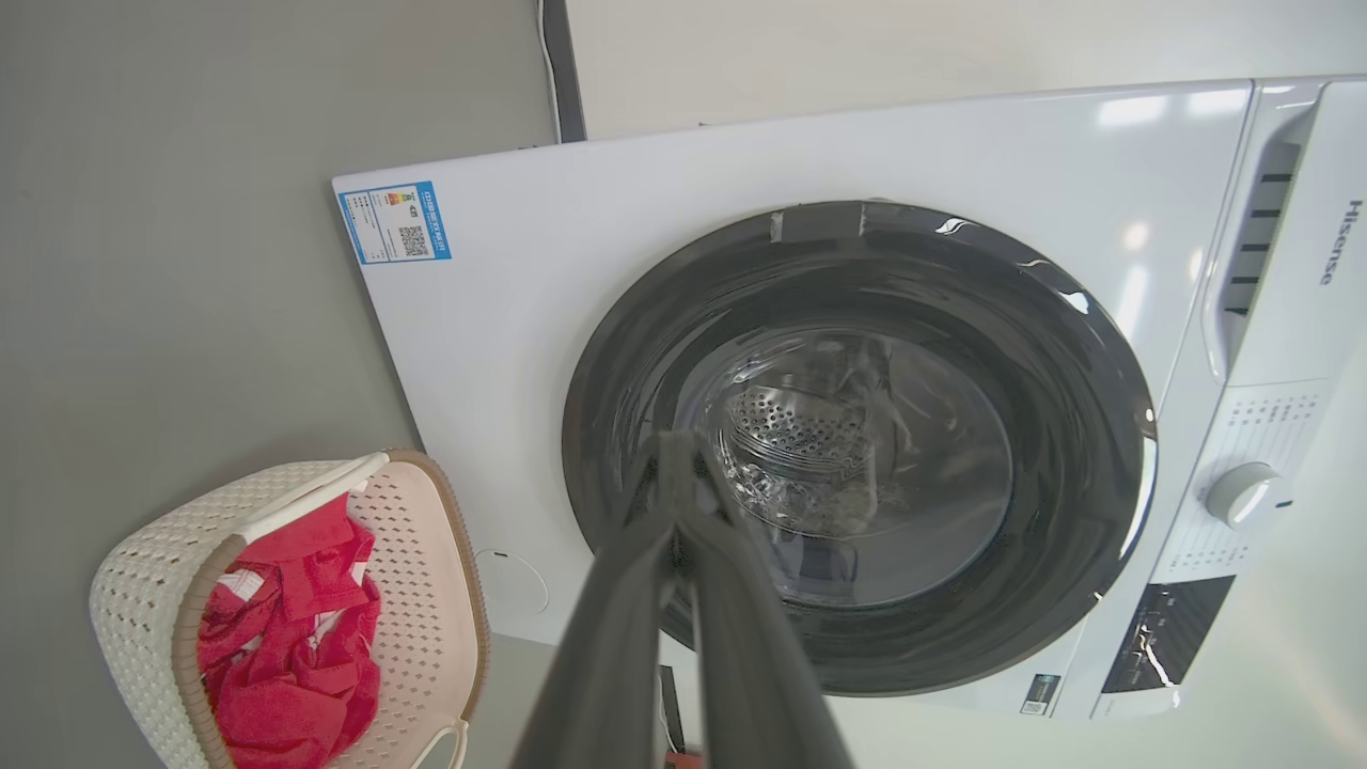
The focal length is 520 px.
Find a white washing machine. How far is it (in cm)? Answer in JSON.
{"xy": [985, 311], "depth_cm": 38.7}
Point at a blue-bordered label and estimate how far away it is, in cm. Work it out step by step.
Location: (391, 215)
Opposite edges: (388, 187), (399, 261)
Apparent span = sqrt((399 - 388)^2 + (261 - 187)^2) = 75 px
Real span: about 6.5 cm
Depth = focal length * real span / apparent span = 520 * 6.5 / 75 = 45.1 cm
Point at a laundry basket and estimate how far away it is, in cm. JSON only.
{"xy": [163, 567], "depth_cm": 28.7}
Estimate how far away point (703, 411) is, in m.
0.505
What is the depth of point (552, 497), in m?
0.573
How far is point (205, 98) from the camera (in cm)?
37.6
